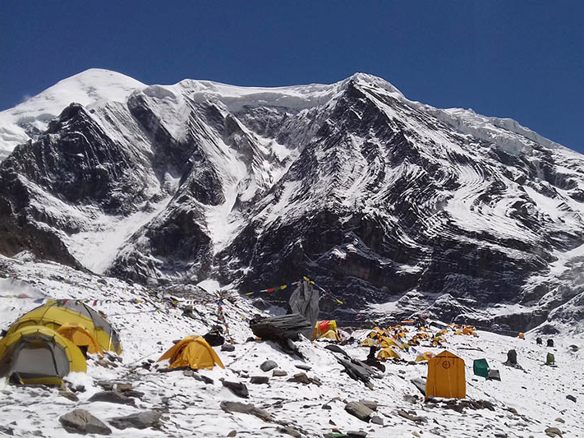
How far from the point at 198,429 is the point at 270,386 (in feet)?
14.8

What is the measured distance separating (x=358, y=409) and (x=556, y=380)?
1876 cm

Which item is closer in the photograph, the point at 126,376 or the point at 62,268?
the point at 126,376

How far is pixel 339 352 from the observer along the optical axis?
20.3 meters

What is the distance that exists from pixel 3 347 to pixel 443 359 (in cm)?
1330

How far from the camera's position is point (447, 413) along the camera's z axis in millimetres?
14885

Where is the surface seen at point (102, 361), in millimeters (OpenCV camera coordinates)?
(-5113, 3836, 14580)

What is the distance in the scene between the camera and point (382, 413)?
13064mm

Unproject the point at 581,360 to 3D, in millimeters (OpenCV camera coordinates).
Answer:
(18949, 9265, 34619)

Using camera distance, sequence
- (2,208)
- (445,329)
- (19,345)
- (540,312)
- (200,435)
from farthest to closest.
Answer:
(540,312) > (2,208) > (445,329) > (19,345) > (200,435)

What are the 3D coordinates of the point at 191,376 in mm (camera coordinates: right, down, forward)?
(-2563, 4043, 13788)

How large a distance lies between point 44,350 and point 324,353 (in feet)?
29.9

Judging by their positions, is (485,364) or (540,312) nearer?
(485,364)

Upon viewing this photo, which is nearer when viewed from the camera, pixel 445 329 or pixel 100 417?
pixel 100 417

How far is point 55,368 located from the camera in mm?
12004

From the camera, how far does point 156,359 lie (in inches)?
643

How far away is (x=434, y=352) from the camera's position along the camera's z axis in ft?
92.5

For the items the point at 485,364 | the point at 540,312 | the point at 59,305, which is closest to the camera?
the point at 59,305

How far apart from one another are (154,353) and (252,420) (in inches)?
296

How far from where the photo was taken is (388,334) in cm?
3466

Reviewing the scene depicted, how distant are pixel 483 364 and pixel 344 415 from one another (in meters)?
15.1

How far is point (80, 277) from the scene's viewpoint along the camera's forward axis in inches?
992

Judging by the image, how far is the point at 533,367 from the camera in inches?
1157
